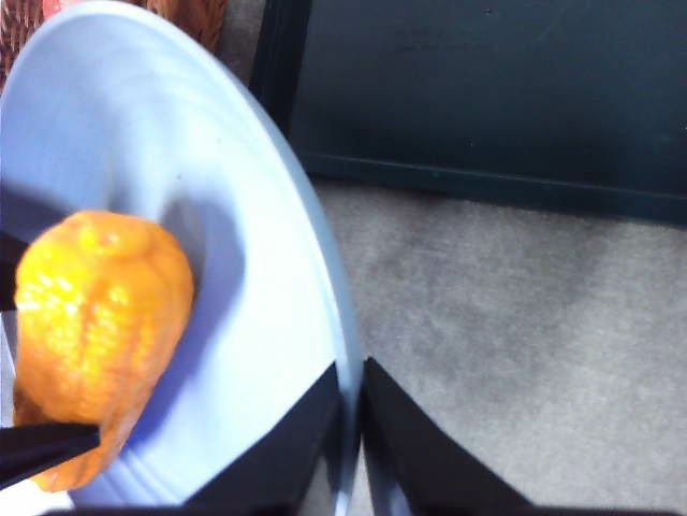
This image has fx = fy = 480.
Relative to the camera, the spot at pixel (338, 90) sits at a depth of 257 mm.
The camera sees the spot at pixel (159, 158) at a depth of 151 mm.
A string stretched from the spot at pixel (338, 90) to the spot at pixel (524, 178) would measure 112 mm.
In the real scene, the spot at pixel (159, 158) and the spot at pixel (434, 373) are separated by 144 mm, point to point.
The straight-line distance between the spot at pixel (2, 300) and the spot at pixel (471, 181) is 190 mm.
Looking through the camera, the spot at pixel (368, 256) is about 241 mm away.
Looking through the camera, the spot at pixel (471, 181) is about 209 mm away.
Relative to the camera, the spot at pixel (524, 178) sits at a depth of 198 mm.
